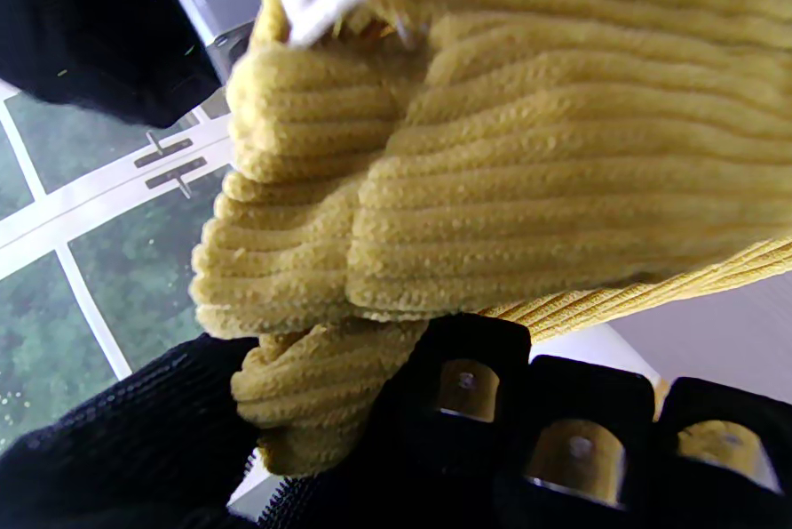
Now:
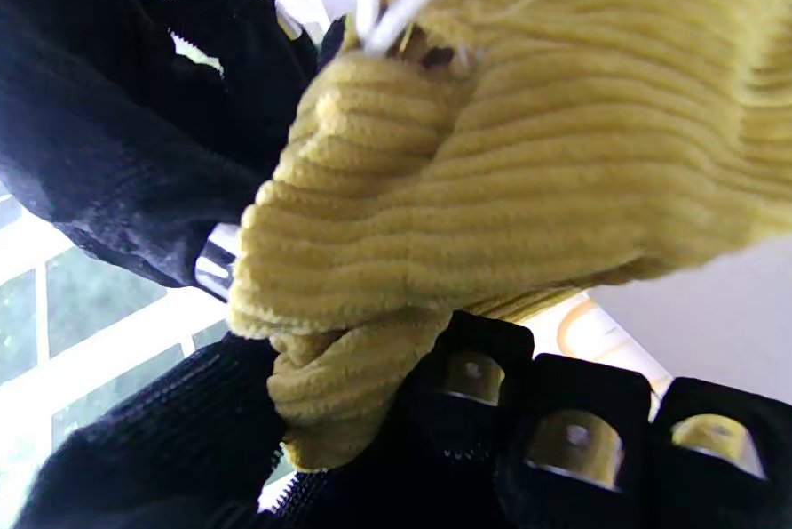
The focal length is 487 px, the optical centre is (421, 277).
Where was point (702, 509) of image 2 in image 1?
on the gripper
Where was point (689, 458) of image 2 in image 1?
on the gripper
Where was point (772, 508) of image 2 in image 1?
on the gripper
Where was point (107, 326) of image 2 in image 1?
out of view
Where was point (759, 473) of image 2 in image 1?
on the gripper
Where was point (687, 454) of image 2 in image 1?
on the gripper
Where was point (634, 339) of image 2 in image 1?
hidden
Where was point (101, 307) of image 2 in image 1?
out of view
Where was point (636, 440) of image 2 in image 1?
on the gripper
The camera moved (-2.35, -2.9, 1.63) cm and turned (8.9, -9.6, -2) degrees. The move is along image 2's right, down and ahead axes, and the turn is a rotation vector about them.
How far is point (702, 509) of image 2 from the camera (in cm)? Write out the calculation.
Match in image 1: it moves with the camera, so can't triangulate
Depth ≈ 7.9 cm
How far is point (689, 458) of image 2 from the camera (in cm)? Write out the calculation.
Match in image 1: it moves with the camera, so can't triangulate
Depth ≈ 8.5 cm
